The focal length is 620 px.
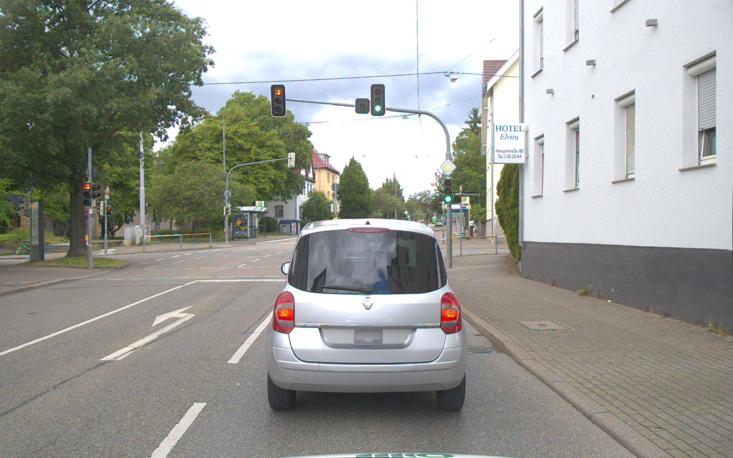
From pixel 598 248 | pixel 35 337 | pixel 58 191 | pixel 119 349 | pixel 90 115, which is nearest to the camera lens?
pixel 119 349

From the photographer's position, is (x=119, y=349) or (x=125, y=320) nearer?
(x=119, y=349)

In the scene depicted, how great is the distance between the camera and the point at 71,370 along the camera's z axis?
658 centimetres

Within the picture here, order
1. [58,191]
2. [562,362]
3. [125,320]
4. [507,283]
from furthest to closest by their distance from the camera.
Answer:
[58,191] → [507,283] → [125,320] → [562,362]

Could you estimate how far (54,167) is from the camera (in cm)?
2648

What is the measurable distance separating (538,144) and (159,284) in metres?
10.6

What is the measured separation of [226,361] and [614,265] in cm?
736

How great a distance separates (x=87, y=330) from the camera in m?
9.31

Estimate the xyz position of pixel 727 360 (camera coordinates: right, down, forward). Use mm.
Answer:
(3730, 1356, 6485)

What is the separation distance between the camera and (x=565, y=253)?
13.6 m

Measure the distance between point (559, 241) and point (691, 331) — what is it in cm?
585

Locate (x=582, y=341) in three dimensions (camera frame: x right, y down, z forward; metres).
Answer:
(2.63, 1.38, 7.73)

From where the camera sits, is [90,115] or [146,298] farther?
[90,115]

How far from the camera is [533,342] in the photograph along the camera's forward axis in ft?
25.6

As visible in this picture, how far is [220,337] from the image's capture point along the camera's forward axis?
8.45m

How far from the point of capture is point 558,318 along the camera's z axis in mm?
9483

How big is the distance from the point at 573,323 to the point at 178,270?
17023 mm

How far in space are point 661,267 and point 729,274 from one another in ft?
5.47

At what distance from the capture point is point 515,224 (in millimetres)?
17200

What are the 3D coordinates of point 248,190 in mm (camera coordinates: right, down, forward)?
(-10224, -2754, 50896)

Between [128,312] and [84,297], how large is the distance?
122 inches

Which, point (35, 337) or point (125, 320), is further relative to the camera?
point (125, 320)

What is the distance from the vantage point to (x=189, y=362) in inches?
270
